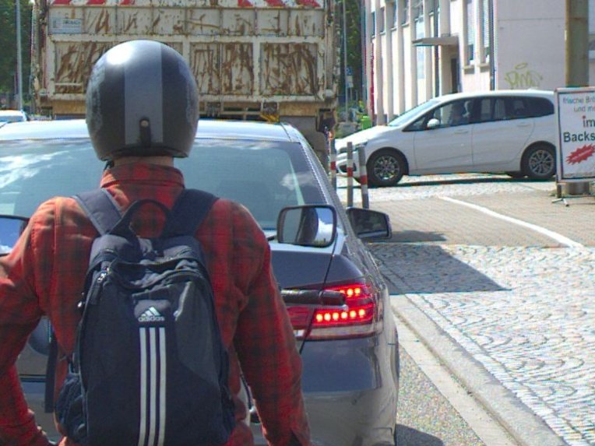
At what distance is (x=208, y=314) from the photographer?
517 cm

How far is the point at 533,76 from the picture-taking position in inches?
1978

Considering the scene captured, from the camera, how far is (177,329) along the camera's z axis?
5.21 meters

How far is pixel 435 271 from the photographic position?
23.3m

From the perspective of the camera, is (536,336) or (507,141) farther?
(507,141)

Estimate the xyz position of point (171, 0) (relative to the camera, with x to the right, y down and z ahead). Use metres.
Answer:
(-1.05, -1.84, 22.10)

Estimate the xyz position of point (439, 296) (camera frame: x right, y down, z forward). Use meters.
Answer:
(1.10, 0.56, 20.64)

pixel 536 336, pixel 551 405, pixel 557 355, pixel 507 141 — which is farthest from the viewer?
pixel 507 141

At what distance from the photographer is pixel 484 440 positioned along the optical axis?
12.4 m

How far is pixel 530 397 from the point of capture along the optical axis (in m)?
13.8

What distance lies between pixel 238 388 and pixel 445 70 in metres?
63.6

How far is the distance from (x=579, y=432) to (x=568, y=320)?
19.1 ft

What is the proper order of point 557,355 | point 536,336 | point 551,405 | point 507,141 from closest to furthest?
1. point 551,405
2. point 557,355
3. point 536,336
4. point 507,141

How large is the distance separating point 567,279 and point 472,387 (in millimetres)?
7516

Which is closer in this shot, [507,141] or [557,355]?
[557,355]

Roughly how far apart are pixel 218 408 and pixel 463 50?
5517 centimetres

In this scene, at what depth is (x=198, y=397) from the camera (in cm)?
518

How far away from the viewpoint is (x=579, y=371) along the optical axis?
14.9 meters

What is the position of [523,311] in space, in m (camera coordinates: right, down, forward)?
(1.59, 0.62, 18.86)

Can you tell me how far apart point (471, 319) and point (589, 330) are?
1.47 metres

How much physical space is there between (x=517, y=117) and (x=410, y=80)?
30.2 metres

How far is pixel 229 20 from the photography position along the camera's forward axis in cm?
2213
